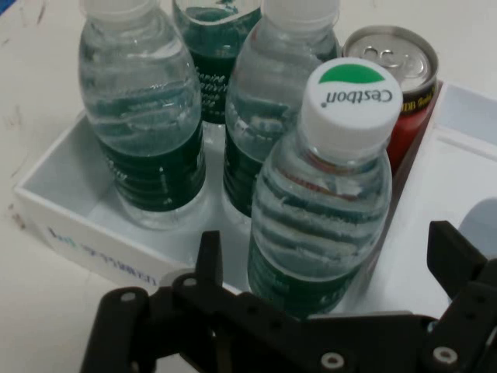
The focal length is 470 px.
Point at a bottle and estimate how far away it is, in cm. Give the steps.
Pixel: (323, 190)
Edge pixels: (268, 157), (386, 215)
Apparent span = √((386 − 268)² + (215 − 157)²) = 131 px
Actual span ≈ 5.6 cm
Distance = focal length × actual span / apparent span = 470 × 5.6 / 131 = 20.1 cm
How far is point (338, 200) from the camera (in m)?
0.188
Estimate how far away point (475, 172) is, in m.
0.277
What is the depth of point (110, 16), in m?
0.193
